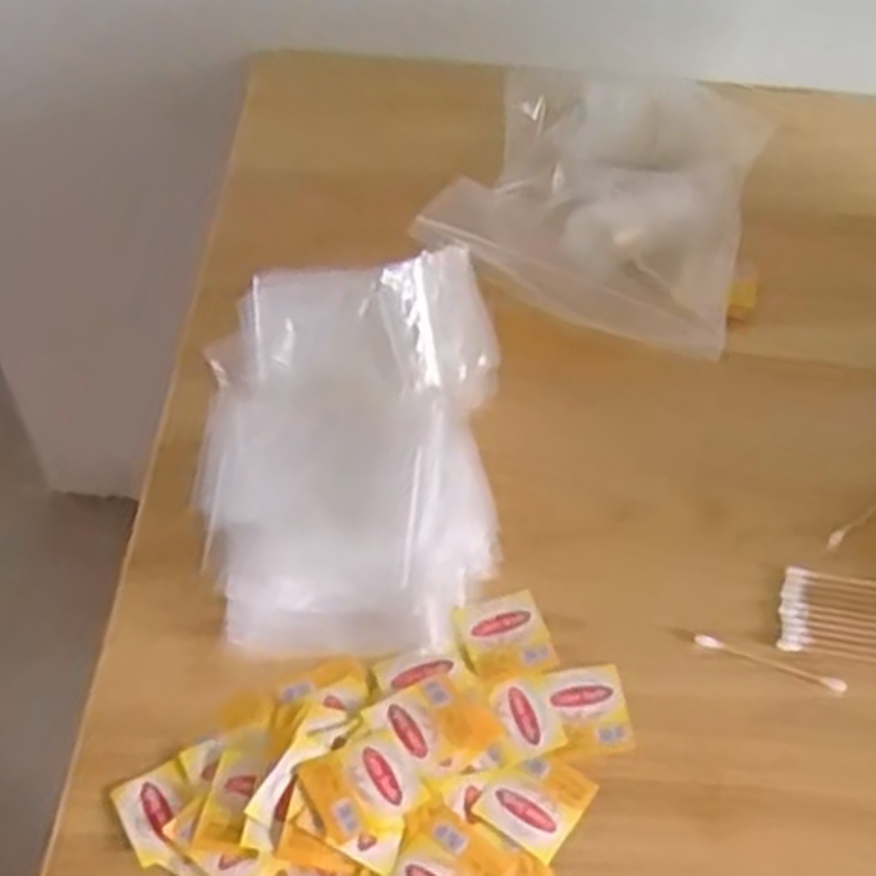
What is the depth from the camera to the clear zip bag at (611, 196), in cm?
70.4
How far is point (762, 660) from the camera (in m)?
0.532
